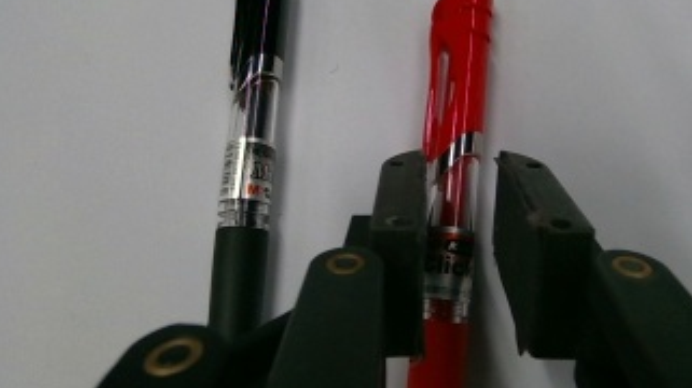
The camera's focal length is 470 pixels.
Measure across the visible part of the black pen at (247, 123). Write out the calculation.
Real size ~ 1.0 cm
Opposite edges: (231, 122), (274, 125)
Size in pixels = sqrt((274 - 231)**2 + (125 - 122)**2) = 43 px
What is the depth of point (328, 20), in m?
0.135
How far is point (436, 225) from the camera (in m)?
0.089
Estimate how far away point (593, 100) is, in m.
0.121
